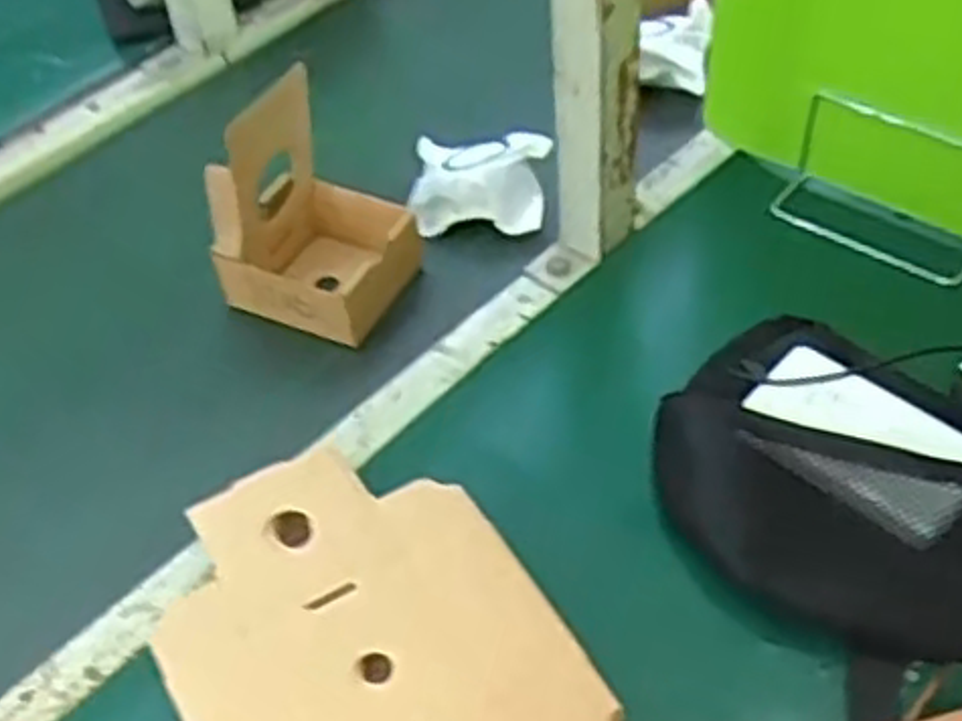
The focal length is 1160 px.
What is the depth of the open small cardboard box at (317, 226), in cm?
81.5
